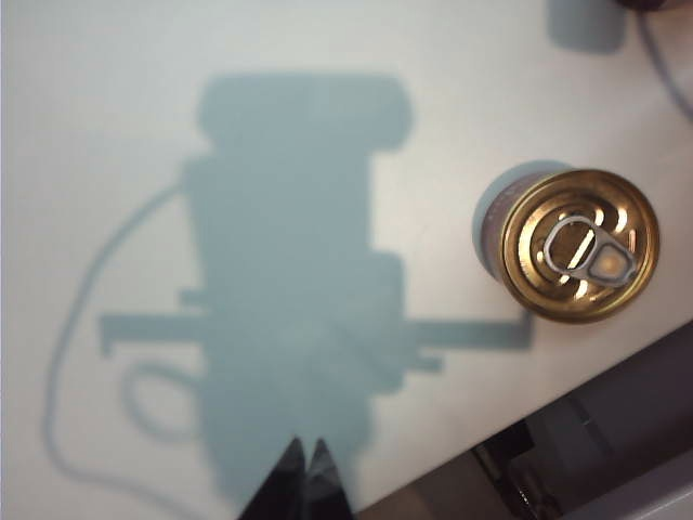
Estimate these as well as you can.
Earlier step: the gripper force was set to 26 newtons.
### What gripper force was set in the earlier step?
The gripper force was set to 26 newtons.

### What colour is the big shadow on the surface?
The shadow is bluish-grey.

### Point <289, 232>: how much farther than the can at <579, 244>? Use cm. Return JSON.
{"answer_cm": 3.9}

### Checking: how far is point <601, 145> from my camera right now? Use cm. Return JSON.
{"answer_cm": 19.8}

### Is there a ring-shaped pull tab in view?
Yes, there is.

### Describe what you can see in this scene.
A small metal can with a pull tab stands on a pale surface near its edge. A large bluish-grey shadow of a machine falls across the surface, and two dark pointed gripper tips show at the bottom. Beyond the edge is a darker area with some indistinct objects.

